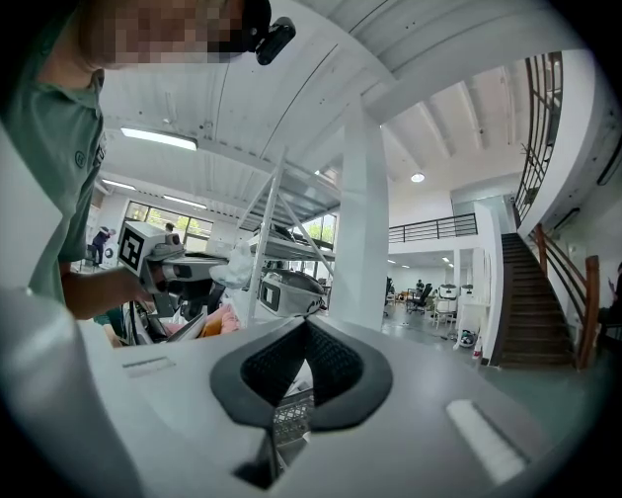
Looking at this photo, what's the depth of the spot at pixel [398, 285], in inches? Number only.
262.2

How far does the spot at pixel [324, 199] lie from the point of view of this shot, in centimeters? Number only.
116.5

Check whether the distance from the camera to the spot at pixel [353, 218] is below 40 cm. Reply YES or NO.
NO

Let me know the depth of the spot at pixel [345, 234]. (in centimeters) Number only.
87.3

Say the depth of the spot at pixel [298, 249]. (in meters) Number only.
0.924

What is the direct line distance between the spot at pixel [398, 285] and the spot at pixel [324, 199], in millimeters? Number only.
7223

